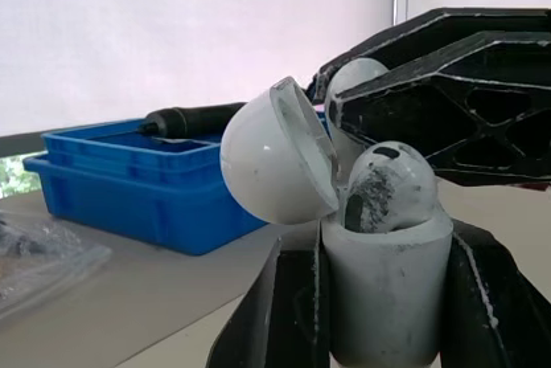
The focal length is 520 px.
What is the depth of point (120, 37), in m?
0.799
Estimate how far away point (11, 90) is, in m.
0.679
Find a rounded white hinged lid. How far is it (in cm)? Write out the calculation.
Location: (272, 158)
Edge pixels: (248, 104), (307, 221)
Span in pixels = √((307 − 248)² + (221 − 104)²) = 131 px
Actual span ≈ 1.9 cm
Distance = focal length × actual span / span in pixels = 520 × 1.9 / 131 = 7.5 cm
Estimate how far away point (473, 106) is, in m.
0.089
